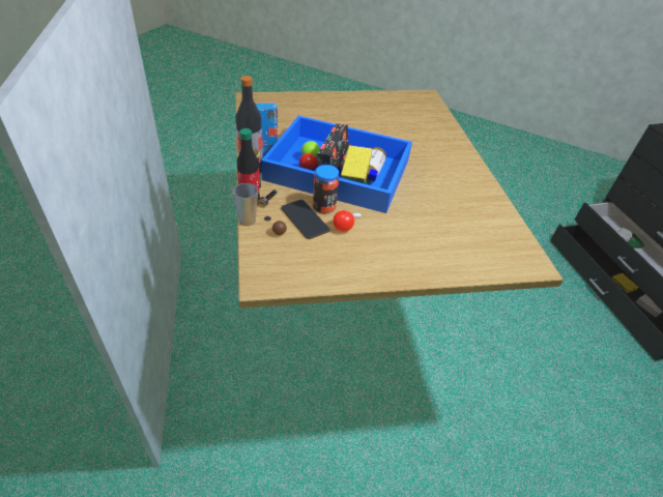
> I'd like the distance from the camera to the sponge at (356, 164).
4.6 ft
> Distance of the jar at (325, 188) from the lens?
4.3 ft
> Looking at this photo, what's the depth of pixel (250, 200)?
4.1 ft
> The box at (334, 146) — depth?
4.5 ft
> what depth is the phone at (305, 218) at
4.4 ft
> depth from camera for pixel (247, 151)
4.1 ft
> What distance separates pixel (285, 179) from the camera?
4.7 ft
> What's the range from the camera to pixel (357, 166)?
4.6 ft
